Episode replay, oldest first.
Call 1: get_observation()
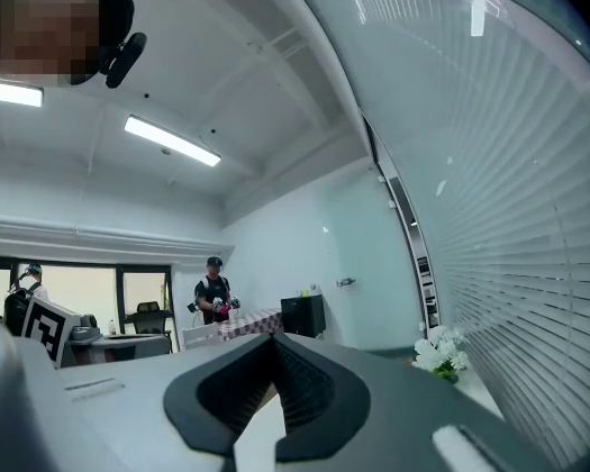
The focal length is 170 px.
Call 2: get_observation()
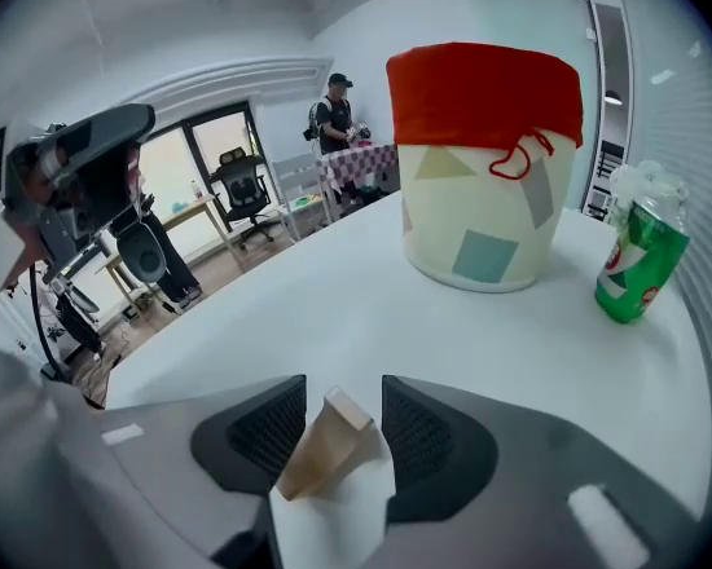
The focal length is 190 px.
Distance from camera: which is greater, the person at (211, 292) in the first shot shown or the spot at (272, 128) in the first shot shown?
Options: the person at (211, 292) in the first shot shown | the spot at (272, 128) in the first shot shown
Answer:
the spot at (272, 128) in the first shot shown
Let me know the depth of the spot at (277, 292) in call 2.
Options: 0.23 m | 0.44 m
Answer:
0.23 m
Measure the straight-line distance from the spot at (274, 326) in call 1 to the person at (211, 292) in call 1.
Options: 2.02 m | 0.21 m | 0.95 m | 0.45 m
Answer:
0.95 m
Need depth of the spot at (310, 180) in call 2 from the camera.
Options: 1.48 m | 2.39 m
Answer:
1.48 m
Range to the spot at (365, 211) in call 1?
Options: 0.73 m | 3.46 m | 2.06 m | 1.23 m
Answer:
2.06 m
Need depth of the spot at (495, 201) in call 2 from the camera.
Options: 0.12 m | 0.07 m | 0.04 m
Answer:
0.12 m
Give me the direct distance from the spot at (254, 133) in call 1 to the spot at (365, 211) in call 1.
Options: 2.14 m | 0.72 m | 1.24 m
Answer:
2.14 m
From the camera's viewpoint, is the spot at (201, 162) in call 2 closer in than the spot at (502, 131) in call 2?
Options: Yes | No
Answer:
No
